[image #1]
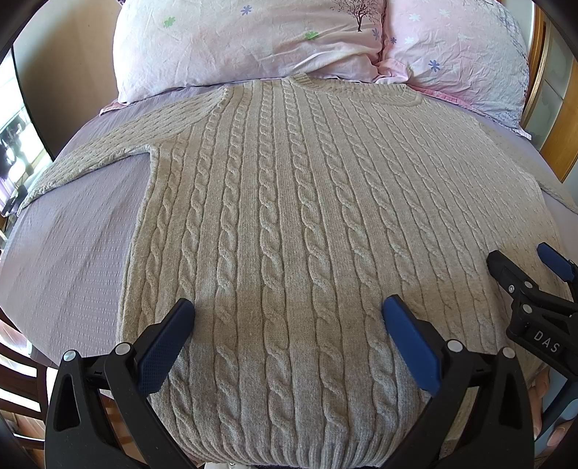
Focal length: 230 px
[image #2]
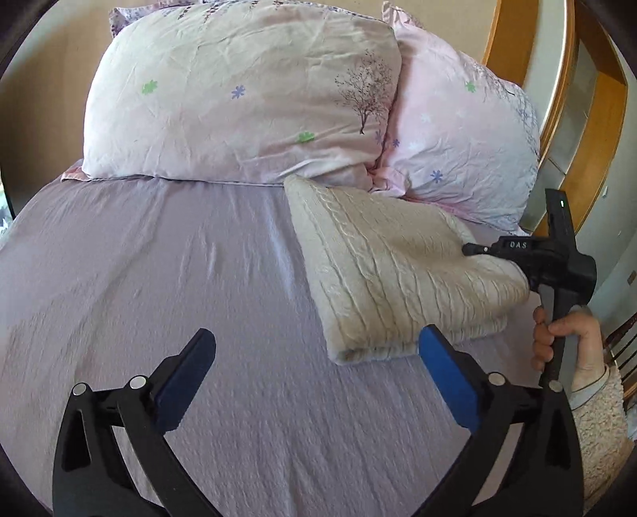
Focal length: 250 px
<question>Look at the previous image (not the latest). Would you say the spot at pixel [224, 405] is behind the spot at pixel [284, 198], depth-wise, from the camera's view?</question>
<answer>No</answer>
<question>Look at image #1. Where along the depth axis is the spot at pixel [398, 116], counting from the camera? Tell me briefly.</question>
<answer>23.2 centimetres or so.</answer>
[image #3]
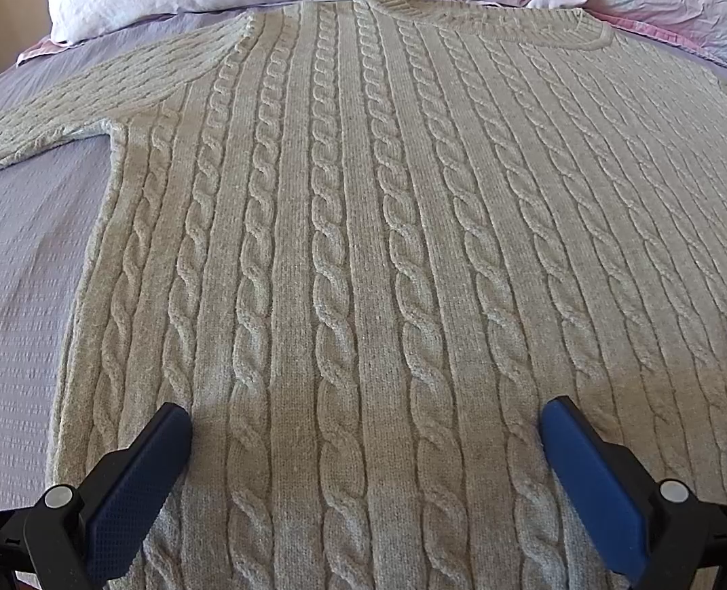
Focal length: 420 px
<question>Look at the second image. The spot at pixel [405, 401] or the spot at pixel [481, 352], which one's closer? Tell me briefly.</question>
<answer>The spot at pixel [405, 401] is in front.</answer>
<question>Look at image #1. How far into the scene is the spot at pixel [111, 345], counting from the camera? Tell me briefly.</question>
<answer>9.6 centimetres from the camera.</answer>
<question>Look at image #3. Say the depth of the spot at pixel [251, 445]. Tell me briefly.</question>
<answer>Around 10.6 centimetres.</answer>
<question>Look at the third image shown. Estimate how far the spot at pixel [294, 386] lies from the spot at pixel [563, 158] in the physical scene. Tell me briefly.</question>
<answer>15.4 centimetres or so.</answer>
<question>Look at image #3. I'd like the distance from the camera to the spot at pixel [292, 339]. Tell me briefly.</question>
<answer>It's roughly 12.5 centimetres from the lens.</answer>
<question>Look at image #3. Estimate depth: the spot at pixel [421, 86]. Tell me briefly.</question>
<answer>20.5 centimetres or so.</answer>
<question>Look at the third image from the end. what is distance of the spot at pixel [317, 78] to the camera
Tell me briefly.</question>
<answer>30.8 centimetres.</answer>
